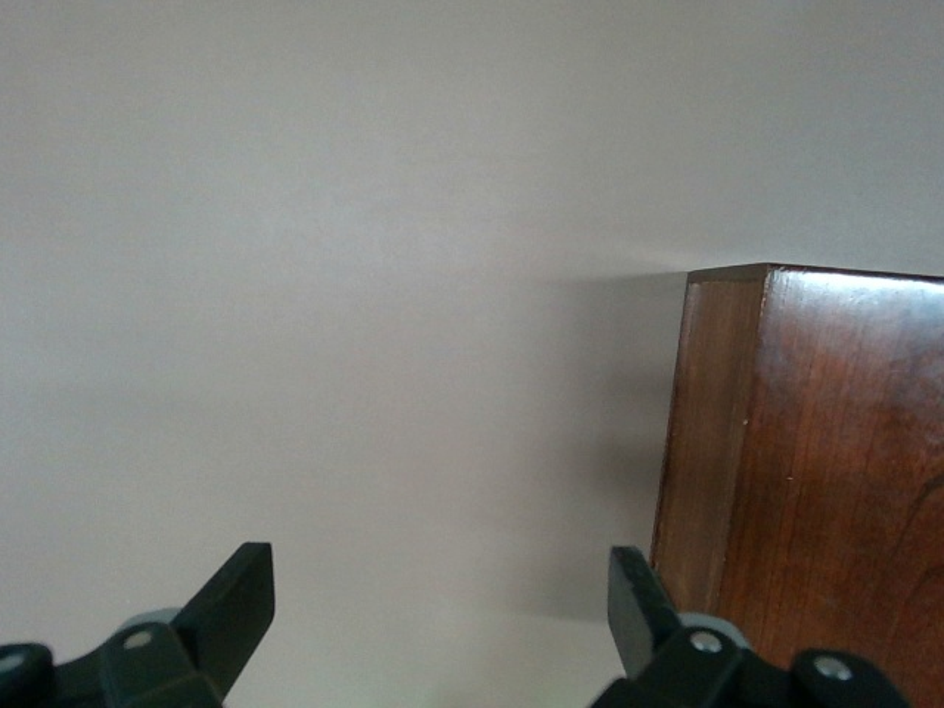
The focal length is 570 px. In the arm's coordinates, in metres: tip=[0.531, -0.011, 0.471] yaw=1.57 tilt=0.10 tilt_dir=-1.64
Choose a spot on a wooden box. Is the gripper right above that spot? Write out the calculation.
Wooden box: pixel (801, 519)
Where the gripper would land: (512, 381)
Error right in the image ≈ 0.217 m
Error up in the image ≈ -0.077 m
Image right, in the arm's axes = (cos(yaw), sin(yaw)) = (cos(1.57), sin(1.57)) = (0.001, 1.000)
Image up, in the arm's axes = (-sin(yaw), cos(yaw)) = (-1.000, 0.001)
Move = error right × image right + error up × image up = 0.217 × (0.001, 1.000) + (-0.077) × (-1.000, 0.001) = (0.077, 0.217) m
Goal = tip + move = (0.531, -0.011) + (0.077, 0.217) = (0.608, 0.206) m
Distance to move = √(0.077² + 0.217²) = 0.230 m
Lined up (within 0.02 m)? 0.230 ≥ 0.02, so no
